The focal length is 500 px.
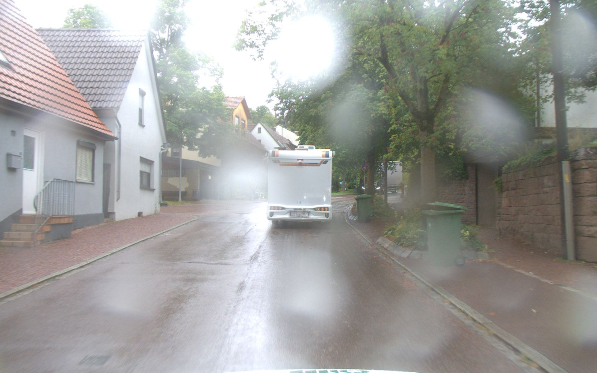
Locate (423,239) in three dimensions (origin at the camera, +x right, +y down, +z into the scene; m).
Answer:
(2.52, 1.12, 10.57)

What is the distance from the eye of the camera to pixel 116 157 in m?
17.3

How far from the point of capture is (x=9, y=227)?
1112 cm

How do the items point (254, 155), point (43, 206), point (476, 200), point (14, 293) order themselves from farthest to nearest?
point (254, 155) → point (476, 200) → point (43, 206) → point (14, 293)

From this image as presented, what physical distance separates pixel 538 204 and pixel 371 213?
8754 mm

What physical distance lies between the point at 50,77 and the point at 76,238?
16.8 ft

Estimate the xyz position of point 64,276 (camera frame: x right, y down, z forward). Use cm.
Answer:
(-391, 145, 822)

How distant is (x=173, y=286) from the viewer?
755cm

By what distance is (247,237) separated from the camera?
14.4 m

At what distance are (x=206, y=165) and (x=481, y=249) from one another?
31.7 m

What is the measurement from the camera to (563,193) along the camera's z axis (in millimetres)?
10154

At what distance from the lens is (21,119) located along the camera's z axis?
11.6m

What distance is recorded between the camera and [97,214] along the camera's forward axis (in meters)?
15.8

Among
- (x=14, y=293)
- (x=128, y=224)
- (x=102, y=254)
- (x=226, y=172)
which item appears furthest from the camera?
(x=226, y=172)

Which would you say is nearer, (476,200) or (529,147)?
(529,147)

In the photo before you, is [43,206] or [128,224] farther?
[128,224]

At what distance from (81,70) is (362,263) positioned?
13.8 metres

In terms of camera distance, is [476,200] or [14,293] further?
[476,200]

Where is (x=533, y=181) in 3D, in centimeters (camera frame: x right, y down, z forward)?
(559, -5, 1218)

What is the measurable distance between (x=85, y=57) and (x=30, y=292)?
13887 millimetres

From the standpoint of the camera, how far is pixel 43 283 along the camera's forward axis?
7.64 metres

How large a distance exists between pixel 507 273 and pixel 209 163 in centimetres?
3355

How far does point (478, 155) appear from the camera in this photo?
63.6 ft
